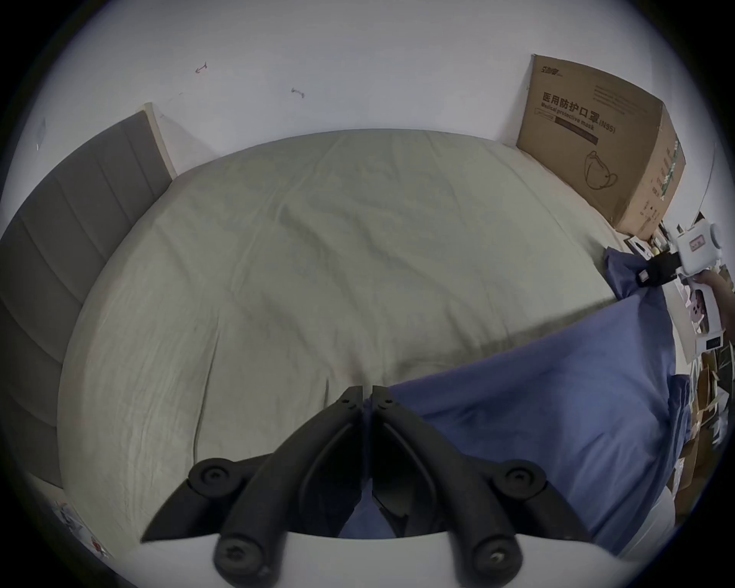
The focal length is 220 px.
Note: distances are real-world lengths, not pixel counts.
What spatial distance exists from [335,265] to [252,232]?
14.3 cm

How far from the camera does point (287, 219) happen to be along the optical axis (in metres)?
0.276

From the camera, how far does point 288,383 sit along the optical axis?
0.151 metres

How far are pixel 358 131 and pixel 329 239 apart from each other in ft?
1.987

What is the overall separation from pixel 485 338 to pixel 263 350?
0.191m

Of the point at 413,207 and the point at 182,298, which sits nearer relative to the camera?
the point at 182,298

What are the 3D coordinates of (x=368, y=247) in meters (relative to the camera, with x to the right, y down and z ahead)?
(0.001, -0.052, 0.237)

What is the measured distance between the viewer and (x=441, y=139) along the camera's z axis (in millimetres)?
561

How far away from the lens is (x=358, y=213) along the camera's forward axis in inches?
10.89

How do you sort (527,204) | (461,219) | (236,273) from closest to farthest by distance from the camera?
(236,273)
(461,219)
(527,204)

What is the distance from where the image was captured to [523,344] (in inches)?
6.41

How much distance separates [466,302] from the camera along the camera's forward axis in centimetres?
19.2

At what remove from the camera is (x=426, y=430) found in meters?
0.067

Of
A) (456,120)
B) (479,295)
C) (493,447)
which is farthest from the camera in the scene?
(456,120)

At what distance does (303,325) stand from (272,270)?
0.264 feet

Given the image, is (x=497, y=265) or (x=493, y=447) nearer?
(x=493, y=447)

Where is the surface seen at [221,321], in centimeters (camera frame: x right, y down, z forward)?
(-14.4, 2.6, 18.3)

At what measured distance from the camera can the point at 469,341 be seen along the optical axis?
0.169m

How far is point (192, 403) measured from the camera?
134mm

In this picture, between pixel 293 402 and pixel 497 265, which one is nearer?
pixel 293 402

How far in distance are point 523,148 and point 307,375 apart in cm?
113.7

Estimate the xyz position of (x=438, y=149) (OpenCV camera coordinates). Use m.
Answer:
(0.192, -0.394, 0.482)

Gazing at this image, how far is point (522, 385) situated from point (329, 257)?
225 millimetres
